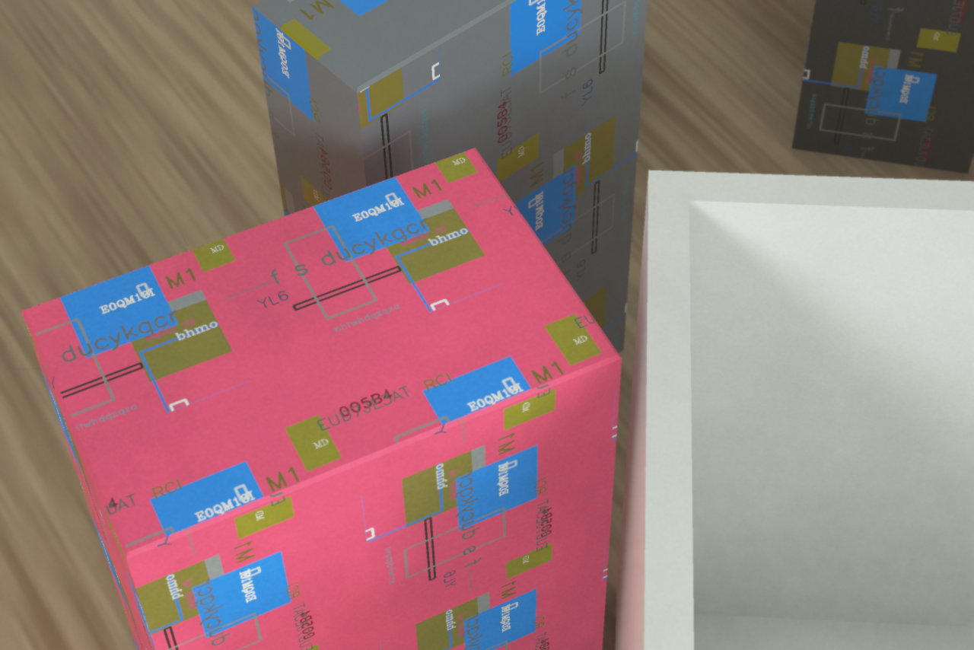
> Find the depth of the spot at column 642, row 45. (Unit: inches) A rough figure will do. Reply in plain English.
Somewhere near 18 inches.
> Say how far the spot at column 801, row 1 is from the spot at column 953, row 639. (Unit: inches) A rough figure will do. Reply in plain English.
Somewhere around 11 inches.
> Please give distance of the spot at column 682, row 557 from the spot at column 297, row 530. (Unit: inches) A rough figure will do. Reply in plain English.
~3 inches
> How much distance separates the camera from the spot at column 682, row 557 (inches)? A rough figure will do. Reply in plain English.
Maybe 12 inches.
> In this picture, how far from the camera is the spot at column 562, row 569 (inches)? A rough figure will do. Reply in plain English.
I'd say 16 inches.
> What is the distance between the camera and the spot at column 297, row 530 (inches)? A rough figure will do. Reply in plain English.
Somewhere near 13 inches.
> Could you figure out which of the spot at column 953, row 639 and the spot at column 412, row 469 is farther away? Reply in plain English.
The spot at column 953, row 639 is further.
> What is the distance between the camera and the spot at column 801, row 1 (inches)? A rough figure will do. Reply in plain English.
26 inches from the camera.
